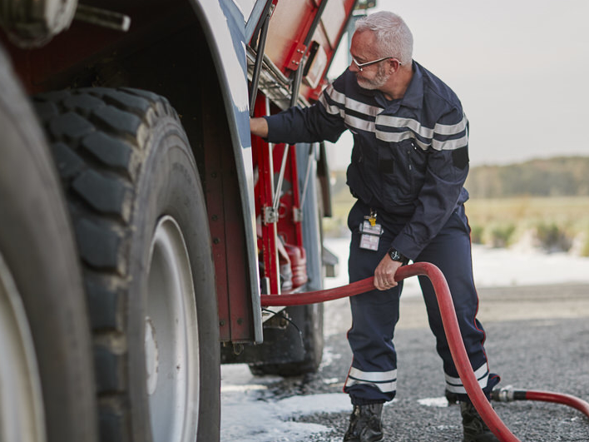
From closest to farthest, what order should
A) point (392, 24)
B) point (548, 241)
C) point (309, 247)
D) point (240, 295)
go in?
point (240, 295), point (392, 24), point (309, 247), point (548, 241)

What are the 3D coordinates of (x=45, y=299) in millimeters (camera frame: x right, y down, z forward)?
(-356, 112, 1148)

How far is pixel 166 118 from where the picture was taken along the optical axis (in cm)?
183

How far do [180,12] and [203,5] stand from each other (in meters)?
0.29

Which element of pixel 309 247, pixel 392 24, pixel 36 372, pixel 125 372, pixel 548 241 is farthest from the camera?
pixel 548 241

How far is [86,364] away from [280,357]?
2.99m

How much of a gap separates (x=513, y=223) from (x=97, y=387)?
1019 inches

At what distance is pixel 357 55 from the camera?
312cm

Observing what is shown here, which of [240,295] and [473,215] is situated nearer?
[240,295]

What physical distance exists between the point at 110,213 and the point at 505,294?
8.74m

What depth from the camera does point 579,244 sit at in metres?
21.5

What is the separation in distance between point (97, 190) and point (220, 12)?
2.81ft

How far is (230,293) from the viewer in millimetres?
2489

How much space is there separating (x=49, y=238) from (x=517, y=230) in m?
25.4

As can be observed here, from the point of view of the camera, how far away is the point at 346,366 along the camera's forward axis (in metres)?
5.19

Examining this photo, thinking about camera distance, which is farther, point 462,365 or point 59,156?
point 462,365

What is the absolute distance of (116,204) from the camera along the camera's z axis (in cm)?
149

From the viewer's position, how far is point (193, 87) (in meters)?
2.45

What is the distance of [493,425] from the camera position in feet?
8.68

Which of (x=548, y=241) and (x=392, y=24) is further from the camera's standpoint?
(x=548, y=241)

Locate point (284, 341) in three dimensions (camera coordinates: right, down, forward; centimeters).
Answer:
(-5, 63, 414)

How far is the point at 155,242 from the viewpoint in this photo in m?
1.81

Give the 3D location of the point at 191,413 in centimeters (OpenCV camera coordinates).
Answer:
(-26, 50, 205)
